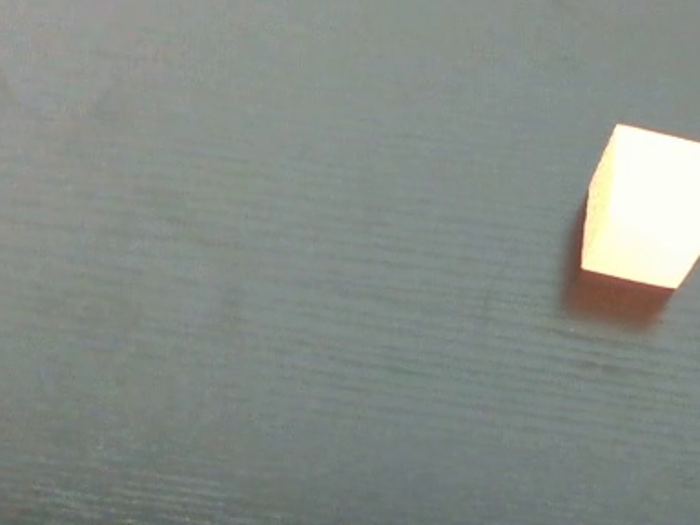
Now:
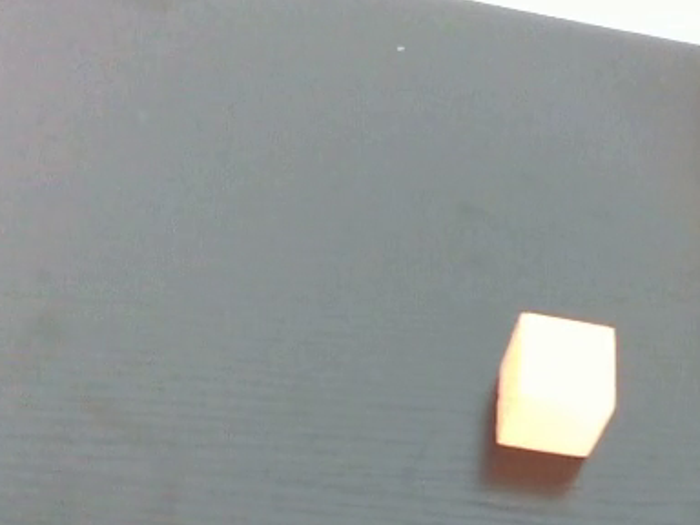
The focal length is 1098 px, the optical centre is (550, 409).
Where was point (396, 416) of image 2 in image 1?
[475, 231]
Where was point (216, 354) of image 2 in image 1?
[285, 151]
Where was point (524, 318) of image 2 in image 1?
[618, 130]
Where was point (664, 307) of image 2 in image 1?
out of view
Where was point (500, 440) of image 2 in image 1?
[584, 265]
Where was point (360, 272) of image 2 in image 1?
[442, 69]
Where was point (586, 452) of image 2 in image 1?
[676, 284]
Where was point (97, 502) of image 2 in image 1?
[159, 302]
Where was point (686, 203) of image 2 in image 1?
out of view
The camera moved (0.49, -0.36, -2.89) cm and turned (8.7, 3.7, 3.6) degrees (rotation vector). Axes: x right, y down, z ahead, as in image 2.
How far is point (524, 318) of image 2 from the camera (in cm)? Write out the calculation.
Same point in image 1: (618, 130)
Lens distortion: small
Corrected for the turn = (618, 130) rotated by (-8.7, -3.7, -3.6) degrees = (534, 301)
Shift in y = 301 − 318 = -17 px
Pixels from centre = 301 − 409 = -108 px
Depth = (focal length × move down − pixels from centre × move ahead) / shift = (1098 × (-0.36) − (-108) × (-2.89)) / (-17) = (-395.28 − 312.12) / (-17) = -707.4 / (-17) = 41.6 cm
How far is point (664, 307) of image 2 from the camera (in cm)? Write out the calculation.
Same point in image 1: out of view, so can't triangulate
Depth by eye ≈ 50.4 cm
